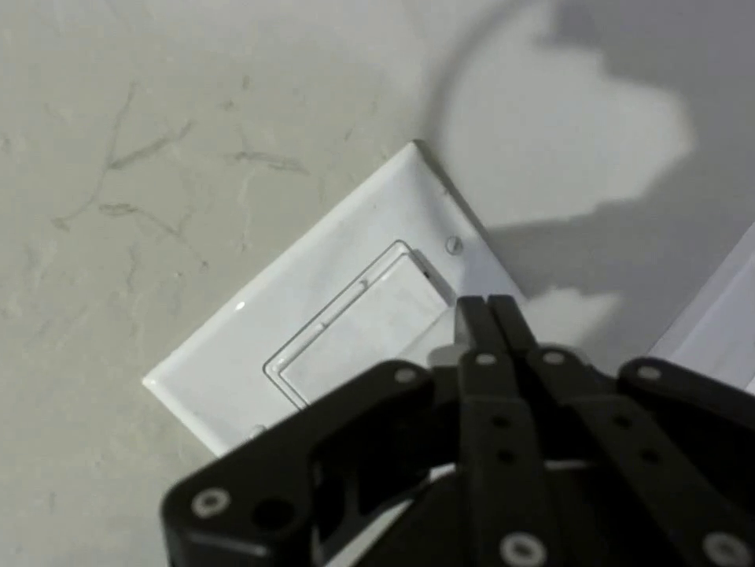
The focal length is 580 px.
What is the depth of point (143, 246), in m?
0.181
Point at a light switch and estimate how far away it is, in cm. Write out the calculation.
Location: (287, 299)
Endpoints: (204, 444), (471, 217)
Size in pixels = √((471 - 204)² + (444 - 217)²) = 350 px
Real size ≈ 13.1 cm
Depth = focal length × real size / size in pixels = 580 × 13.1 / 350 = 21.7 cm
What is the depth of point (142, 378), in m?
0.187
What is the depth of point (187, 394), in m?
0.192
